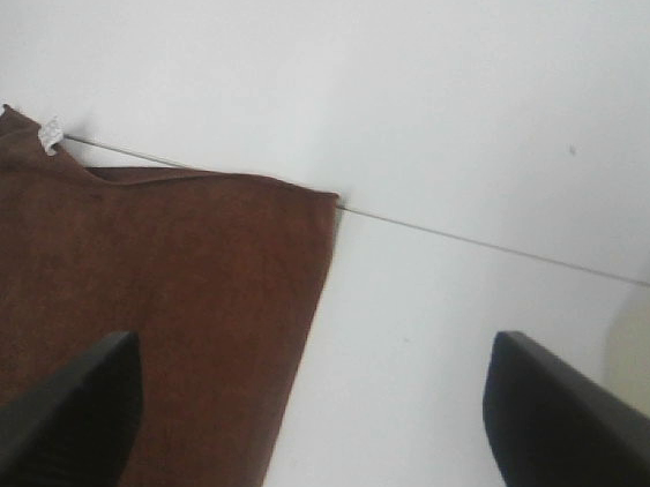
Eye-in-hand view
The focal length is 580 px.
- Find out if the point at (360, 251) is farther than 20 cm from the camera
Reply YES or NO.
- YES
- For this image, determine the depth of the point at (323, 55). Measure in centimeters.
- approximately 48.4 cm
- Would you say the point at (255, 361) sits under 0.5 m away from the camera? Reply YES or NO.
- YES
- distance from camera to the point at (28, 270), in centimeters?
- approximately 41.7 cm
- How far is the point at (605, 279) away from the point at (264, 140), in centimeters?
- approximately 27.5 cm
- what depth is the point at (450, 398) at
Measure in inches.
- approximately 15.8 in
